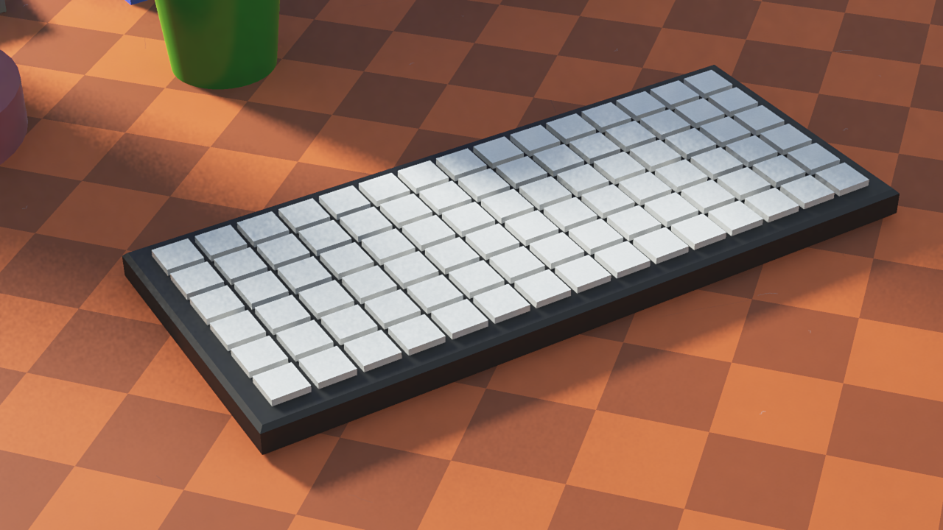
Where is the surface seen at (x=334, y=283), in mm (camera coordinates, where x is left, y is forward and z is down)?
(54, 729, 7)

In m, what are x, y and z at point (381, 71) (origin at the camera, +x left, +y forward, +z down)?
(0.044, 0.900, -0.095)

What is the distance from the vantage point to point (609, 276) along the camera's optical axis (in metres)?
0.732

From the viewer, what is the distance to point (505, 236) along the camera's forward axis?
2.475 ft

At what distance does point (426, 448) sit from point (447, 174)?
0.536ft

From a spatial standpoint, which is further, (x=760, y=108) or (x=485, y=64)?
(x=485, y=64)

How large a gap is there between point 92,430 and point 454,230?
0.173 metres

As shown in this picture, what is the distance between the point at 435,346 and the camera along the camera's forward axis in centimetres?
70.0

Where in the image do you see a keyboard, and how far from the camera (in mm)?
[493,250], 746 mm

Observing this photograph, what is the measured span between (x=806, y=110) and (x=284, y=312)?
29.1 centimetres

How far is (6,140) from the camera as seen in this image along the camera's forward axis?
833 mm

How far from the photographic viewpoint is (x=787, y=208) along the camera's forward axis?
0.770 m

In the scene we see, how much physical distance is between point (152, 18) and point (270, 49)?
0.090 m

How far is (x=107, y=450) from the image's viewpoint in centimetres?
67.4

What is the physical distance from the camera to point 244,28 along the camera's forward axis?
2.849 ft

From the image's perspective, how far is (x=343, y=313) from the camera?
712mm

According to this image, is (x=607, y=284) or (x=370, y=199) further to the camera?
(x=370, y=199)
